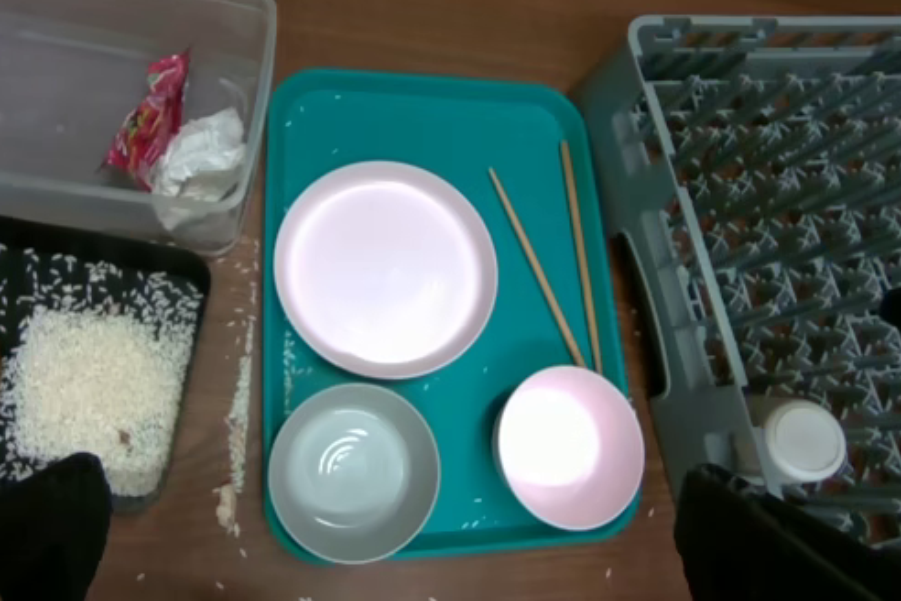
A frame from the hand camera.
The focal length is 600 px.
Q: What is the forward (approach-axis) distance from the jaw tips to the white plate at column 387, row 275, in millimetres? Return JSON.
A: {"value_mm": 384}
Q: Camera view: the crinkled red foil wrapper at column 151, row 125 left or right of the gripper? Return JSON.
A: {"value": "left"}
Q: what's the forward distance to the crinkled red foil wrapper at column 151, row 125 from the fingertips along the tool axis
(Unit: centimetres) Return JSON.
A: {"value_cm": 39.2}
